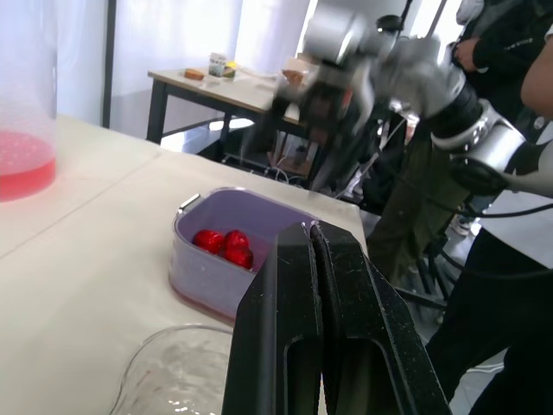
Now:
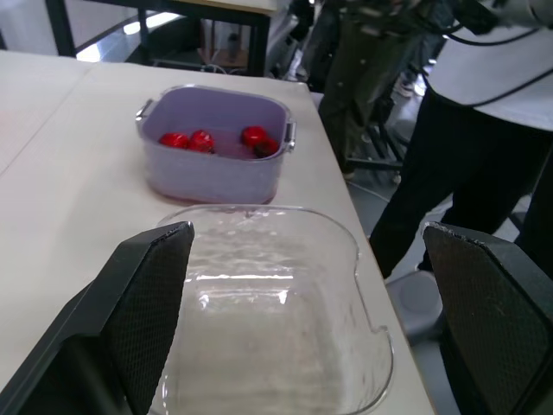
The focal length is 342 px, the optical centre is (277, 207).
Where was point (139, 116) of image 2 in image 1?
[182, 208]
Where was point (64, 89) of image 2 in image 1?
[131, 167]
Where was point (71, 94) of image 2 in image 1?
[135, 173]
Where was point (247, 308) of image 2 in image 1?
out of view
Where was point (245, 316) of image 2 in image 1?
out of view
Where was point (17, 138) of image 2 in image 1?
[71, 203]
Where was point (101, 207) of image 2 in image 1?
[114, 290]
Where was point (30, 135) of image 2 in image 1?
[83, 202]
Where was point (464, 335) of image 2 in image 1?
on the gripper
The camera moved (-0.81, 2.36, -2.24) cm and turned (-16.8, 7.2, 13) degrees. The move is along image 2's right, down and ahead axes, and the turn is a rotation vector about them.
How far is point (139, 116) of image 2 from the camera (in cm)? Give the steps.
Same point in image 1: (182, 208)
Lens distortion: small
Without the rotation = (182, 208) rotated by (16.8, -7.2, -13) degrees = (121, 132)
Disparity in x = 121 − 139 = -18 px
Pixels from centre = 121 − 277 = -156 px
Depth = (focal length × move right − pixels from centre × move ahead) ÷ disparity = (342 × (-0.81) − (-156) × (-2.24)) ÷ (-18) = (-277.02 − 349.44) ÷ (-18) = -626.46 ÷ (-18) = 34.8 cm
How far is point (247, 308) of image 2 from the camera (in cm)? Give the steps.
Same point in image 1: out of view, so can't triangulate
Depth ≈ 27.7 cm
